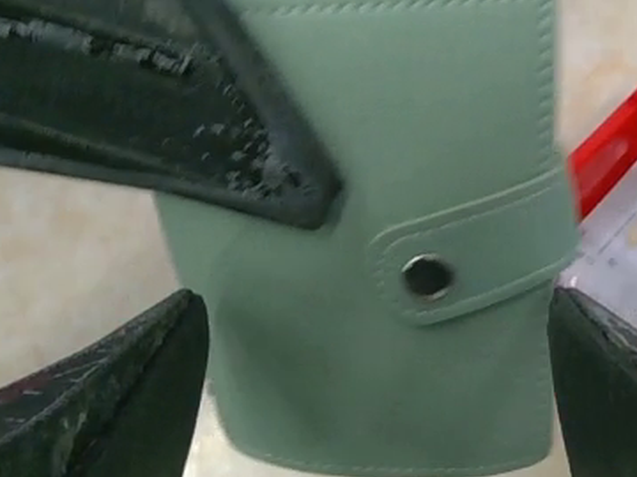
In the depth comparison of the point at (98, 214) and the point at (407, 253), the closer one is the point at (407, 253).
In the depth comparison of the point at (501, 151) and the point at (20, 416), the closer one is the point at (20, 416).
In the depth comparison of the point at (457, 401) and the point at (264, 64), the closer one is the point at (264, 64).
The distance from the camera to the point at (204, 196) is 5.4 inches.
